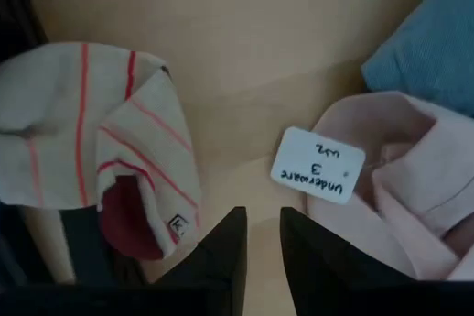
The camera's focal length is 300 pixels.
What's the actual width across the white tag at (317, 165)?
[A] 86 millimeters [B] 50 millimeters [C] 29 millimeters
[B] 50 millimeters
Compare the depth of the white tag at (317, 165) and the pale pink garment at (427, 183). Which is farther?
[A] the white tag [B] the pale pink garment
[A] the white tag
